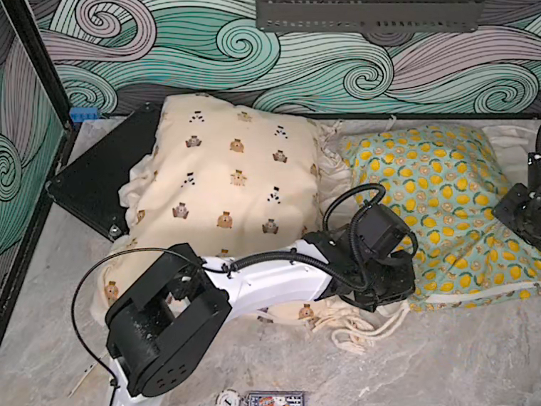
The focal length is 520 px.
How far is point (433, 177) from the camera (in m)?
0.987
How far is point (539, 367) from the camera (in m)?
0.867
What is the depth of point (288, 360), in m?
0.870
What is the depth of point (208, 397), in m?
0.833
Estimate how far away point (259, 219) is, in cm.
93.5
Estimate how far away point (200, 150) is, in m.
0.957
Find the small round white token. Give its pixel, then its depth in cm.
(228, 402), 82.5 cm
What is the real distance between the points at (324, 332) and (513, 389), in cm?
31.8
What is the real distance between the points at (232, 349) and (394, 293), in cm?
30.0
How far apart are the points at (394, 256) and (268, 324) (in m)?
0.263
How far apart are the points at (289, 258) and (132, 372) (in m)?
0.208
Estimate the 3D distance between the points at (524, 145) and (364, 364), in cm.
63.8
